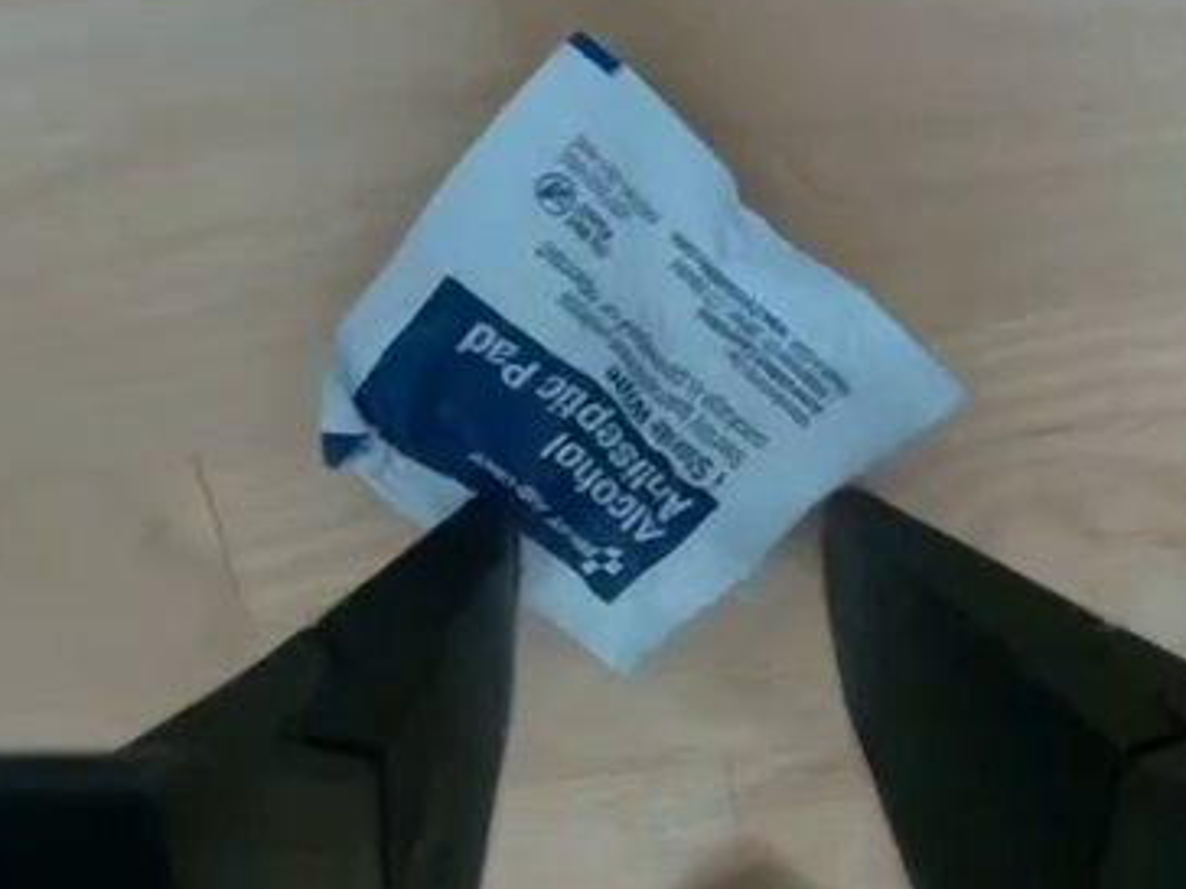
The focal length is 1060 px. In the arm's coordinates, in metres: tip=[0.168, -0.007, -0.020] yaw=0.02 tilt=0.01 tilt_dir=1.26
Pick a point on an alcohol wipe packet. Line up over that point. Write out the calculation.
Alcohol wipe packet: pixel (610, 363)
Going straight down, the gripper lands at: (663, 527)
Gap right in the image ≈ -0.007 m
Gap up in the image ≈ 0.023 m
Image right, in the arm's axes = (cos(yaw), sin(yaw)) = (cos(0.02), sin(0.02)) = (1.000, 0.020)
Image up, in the arm's axes = (-sin(yaw), cos(yaw)) = (-0.020, 1.000)
Move = gap right × image right + gap up × image up = -0.007 × (1.000, 0.020) + 0.023 × (-0.020, 1.000) = (-0.007, 0.023) m
Target = tip + move = (0.168, -0.007) + (-0.007, 0.023) = (0.161, 0.016) m
Distance to move = √((-0.007)² + 0.023²) = 0.024 m
Already lined up (within 0.02 m)? 0.024 ≥ 0.02, so no
